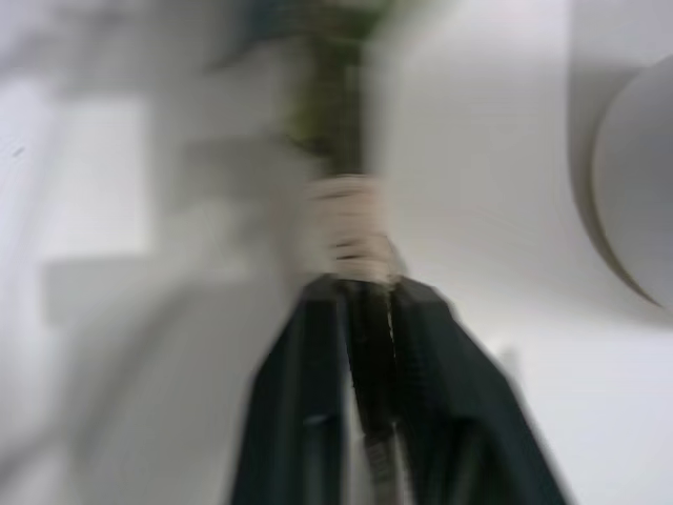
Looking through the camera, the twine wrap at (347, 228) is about 3.6 inches away.
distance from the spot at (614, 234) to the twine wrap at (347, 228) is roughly 3.8 inches
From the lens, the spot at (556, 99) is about 5.4 inches away.
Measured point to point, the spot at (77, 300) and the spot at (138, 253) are 0.9 inches apart.
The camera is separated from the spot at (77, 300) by 4.7 inches.
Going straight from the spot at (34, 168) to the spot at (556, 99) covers 6.6 inches.
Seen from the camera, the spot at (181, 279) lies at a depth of 4.8 inches.
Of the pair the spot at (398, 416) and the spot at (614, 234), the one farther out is the spot at (614, 234).
